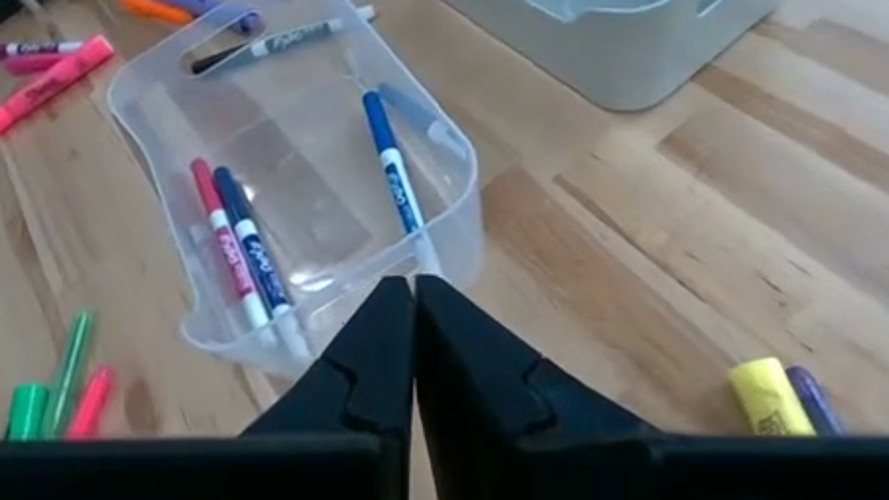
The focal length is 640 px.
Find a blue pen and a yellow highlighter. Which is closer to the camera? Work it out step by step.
Blue pen: at (380, 130), depth ≈ 36.3 cm
Yellow highlighter: at (762, 384), depth ≈ 23.8 cm
Comparison: 23.8 < 36.3
Closer: yellow highlighter
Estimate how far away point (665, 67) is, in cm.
30.6
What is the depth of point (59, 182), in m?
0.45
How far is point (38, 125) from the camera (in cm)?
49.7
